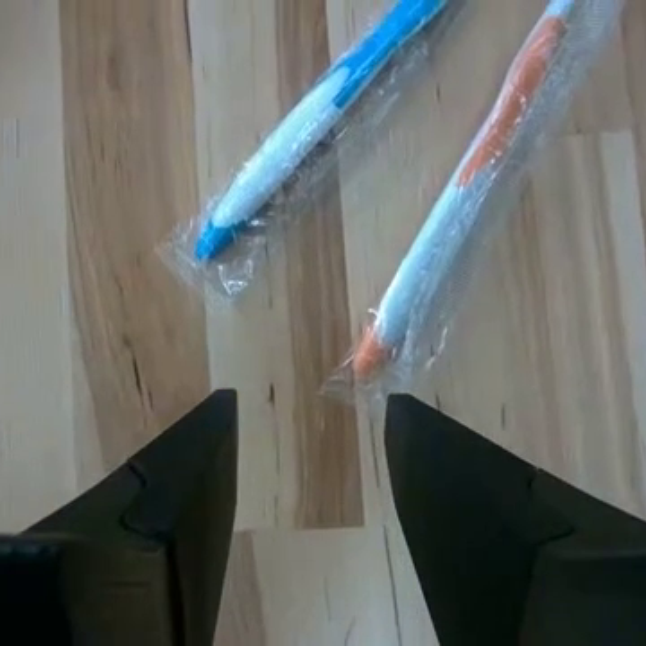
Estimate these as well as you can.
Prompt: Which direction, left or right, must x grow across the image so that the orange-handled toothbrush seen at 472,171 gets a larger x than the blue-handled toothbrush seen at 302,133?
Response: Right.

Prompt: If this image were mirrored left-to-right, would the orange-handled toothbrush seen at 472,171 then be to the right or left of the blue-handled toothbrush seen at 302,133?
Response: Left.

